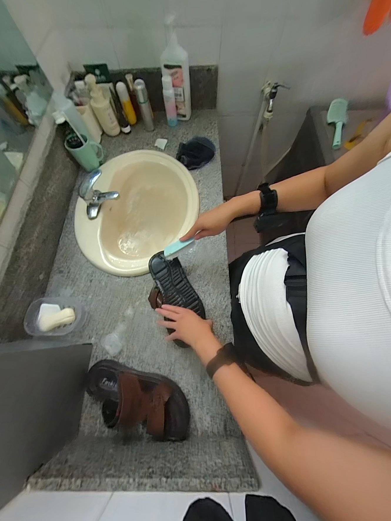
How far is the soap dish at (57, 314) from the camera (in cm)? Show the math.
Edge pixels: (24, 317), (84, 316)
Actual size ≈ 17.7 cm
Size in pixels = √((84 - 24)² + (317 - 316)²) = 60 px
Focal length ≈ 190 px
Distance from the camera = focal length · actual size / size in pixels = 190 · 17.7 / 60 = 56.0 cm
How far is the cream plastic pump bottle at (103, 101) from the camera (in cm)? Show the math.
Edge pixels: (87, 74), (114, 136)
Actual size ≈ 27.5 cm
Size in pixels = √((114 - 87)² + (136 - 74)²) = 68 px
Distance from the camera = focal length · actual size / size in pixels = 190 · 27.5 / 68 = 76.8 cm
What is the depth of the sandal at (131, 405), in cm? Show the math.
Edge pixels: (86, 387), (190, 414)
Actual size ≈ 26.4 cm
Size in pixels = √((190 - 86)² + (414 - 387)²) = 107 px
Distance from the camera = focal length · actual size / size in pixels = 190 · 26.4 / 107 = 46.9 cm
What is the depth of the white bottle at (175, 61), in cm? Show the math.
Edge pixels: (170, 13), (179, 120)
Actual size ≈ 42.1 cm
Size in pixels = √((179 - 170)² + (120 - 13)²) = 107 px
Distance from the camera = focal length · actual size / size in pixels = 190 · 42.1 / 107 = 74.8 cm
